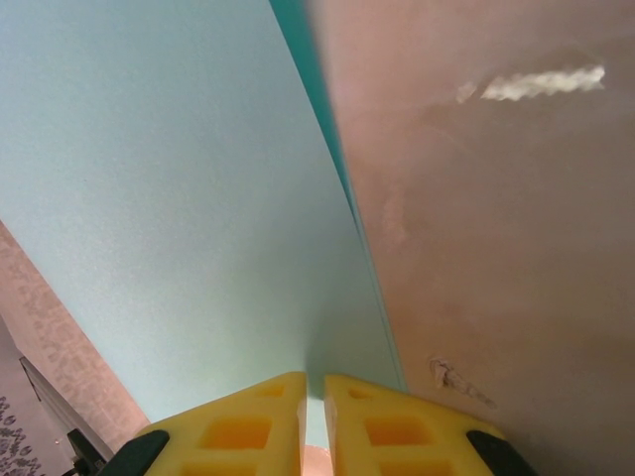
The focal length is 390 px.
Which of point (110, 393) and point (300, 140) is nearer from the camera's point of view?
point (300, 140)

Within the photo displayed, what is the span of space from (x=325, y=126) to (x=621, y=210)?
1.67 inches

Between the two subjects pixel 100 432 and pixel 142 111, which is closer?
pixel 142 111

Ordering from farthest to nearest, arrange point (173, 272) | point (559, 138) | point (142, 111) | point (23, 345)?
point (23, 345) > point (173, 272) > point (142, 111) > point (559, 138)

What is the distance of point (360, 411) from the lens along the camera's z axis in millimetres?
70

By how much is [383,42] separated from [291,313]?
5.6 cm

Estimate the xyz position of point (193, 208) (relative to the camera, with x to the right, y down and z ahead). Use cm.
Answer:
(-3.0, -0.8, 9.5)

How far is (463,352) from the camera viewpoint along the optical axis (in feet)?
0.21

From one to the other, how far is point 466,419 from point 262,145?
0.06 meters

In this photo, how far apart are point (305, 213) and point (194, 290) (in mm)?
51

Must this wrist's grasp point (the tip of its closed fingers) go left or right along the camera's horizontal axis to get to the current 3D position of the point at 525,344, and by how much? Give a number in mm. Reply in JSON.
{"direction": "right", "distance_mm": 30}

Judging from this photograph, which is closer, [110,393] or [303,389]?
[303,389]

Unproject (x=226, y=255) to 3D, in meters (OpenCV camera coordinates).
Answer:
(-0.022, 0.003, 0.094)

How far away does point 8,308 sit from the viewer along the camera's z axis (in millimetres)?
432

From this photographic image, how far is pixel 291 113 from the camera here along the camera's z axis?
6.7 cm

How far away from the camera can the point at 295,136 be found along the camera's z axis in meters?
0.07

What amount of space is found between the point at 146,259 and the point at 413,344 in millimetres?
88

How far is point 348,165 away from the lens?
66 mm

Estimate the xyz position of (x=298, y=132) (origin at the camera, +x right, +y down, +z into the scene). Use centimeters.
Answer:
(-0.3, -1.9, 6.8)

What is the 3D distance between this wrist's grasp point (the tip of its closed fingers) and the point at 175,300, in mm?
54

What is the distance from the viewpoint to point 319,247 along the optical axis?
2.93 inches

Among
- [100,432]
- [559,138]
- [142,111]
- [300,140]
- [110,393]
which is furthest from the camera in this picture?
[100,432]

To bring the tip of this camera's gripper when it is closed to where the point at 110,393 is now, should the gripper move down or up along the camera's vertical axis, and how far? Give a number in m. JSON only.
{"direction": "down", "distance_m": 0.062}

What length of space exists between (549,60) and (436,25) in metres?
0.01

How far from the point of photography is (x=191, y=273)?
10.7 centimetres

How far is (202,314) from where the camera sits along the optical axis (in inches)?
4.39

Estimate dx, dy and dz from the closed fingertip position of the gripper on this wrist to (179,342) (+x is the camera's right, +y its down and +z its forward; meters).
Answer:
(-0.047, -0.002, 0.037)
